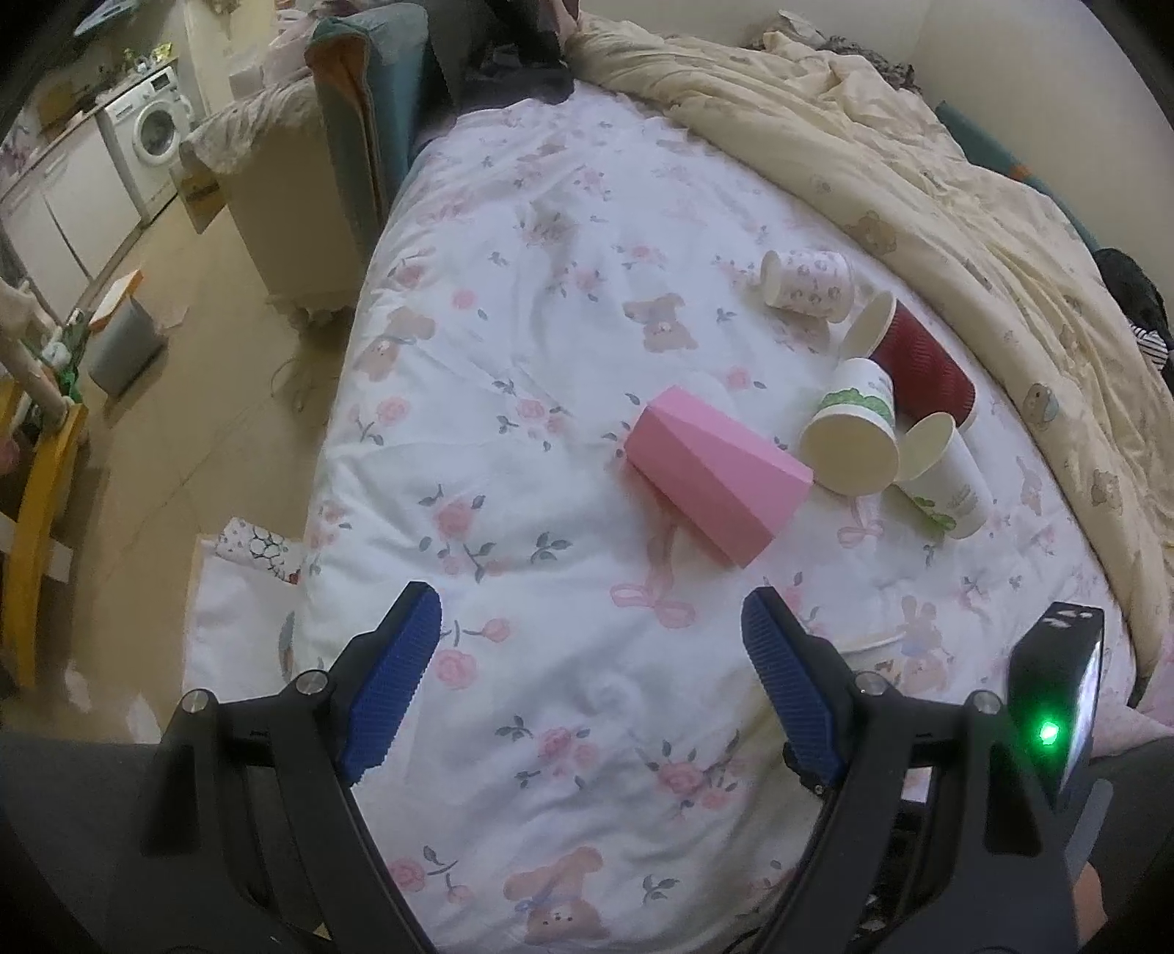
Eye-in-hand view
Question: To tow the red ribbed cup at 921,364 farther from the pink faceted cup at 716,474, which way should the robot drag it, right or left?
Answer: Right.

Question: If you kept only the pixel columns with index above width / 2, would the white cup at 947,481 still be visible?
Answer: Yes.

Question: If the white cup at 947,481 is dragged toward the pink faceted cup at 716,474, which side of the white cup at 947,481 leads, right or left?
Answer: Left.

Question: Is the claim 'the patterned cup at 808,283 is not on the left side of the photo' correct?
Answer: Yes.

